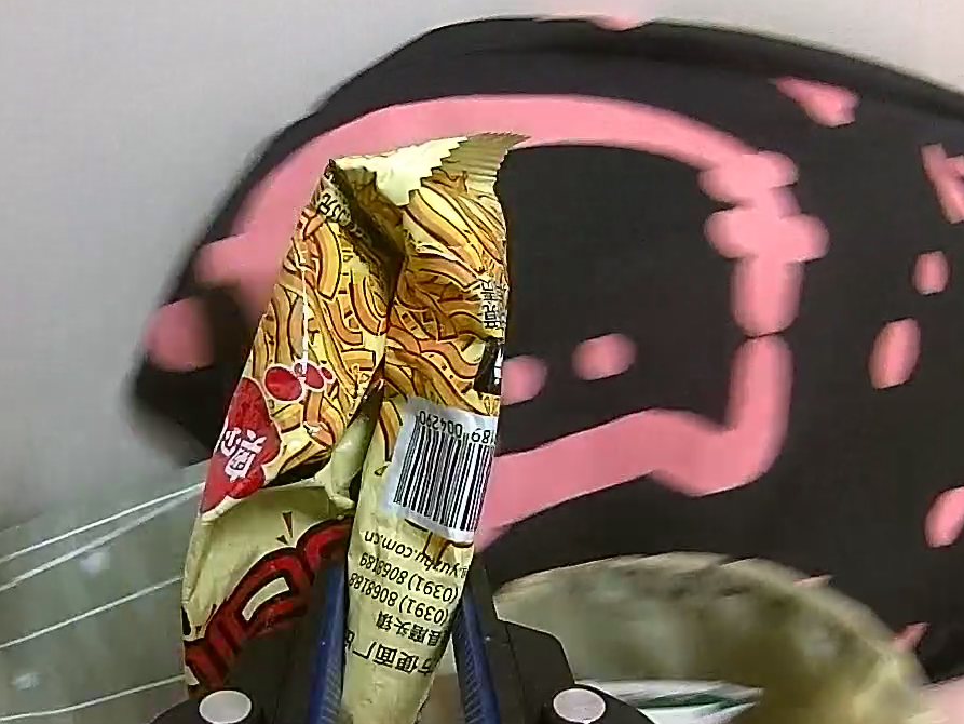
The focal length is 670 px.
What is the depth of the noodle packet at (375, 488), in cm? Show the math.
Actual size ≈ 4.4 cm
Edge pixels: (215, 447), (478, 515)
Apparent size = √((478 − 215)² + (515 − 447)²) = 272 px
Depth = focal length × actual size ÷ apparent size = 670 × 4.4 ÷ 272 = 10.8 cm
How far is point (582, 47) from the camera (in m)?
0.314
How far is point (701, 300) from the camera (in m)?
0.289
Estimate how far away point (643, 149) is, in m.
0.297
